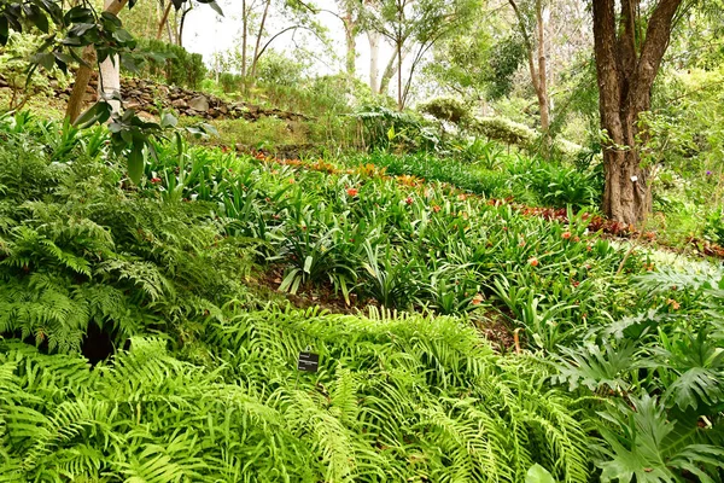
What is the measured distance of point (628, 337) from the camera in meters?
2.18

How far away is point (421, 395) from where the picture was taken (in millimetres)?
1752

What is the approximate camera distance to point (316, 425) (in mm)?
1419

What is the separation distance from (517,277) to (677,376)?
1308 millimetres

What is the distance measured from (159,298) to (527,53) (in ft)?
40.2

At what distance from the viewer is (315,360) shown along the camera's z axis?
1763 mm

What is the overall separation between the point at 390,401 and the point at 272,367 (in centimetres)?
44

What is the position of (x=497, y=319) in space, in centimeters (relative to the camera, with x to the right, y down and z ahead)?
(82, 47, 287)

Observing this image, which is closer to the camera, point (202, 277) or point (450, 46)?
point (202, 277)

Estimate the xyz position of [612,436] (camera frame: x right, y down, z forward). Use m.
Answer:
(0.86, 0.67, 1.64)

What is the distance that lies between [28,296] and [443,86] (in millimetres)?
17431

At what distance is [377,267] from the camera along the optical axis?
2.73 metres

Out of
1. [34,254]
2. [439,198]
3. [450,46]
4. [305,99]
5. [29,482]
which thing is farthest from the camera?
[450,46]

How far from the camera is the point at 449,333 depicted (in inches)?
79.4

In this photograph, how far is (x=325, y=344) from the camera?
1884 millimetres

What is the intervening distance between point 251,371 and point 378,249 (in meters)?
1.44

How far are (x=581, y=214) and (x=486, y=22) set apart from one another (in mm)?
10314

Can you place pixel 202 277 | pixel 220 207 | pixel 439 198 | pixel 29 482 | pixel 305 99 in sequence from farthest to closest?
pixel 305 99, pixel 439 198, pixel 220 207, pixel 202 277, pixel 29 482

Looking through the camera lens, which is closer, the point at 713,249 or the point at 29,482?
the point at 29,482

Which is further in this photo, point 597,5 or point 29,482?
point 597,5

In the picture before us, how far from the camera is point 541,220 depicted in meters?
4.30

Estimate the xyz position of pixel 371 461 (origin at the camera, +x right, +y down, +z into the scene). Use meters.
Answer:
(0.03, 0.72, 1.55)

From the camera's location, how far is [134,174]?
1.20 m
